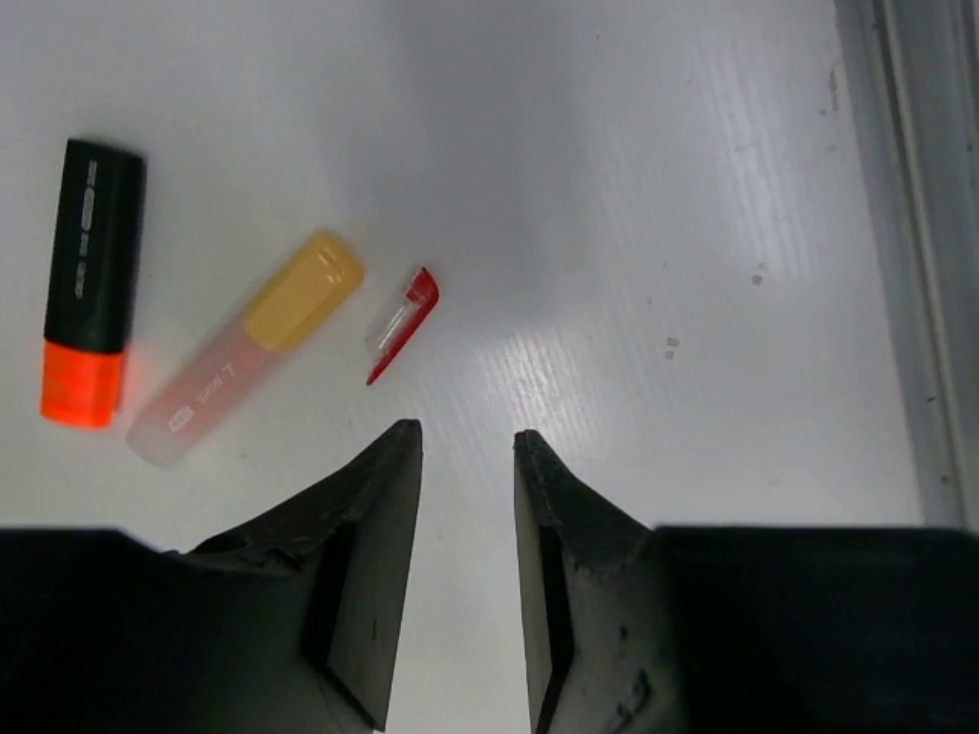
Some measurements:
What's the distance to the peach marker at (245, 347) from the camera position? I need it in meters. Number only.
0.219
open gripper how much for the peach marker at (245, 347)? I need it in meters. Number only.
0.023
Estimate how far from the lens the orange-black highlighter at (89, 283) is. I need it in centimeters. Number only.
20.9
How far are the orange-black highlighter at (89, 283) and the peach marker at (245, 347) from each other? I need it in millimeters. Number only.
57
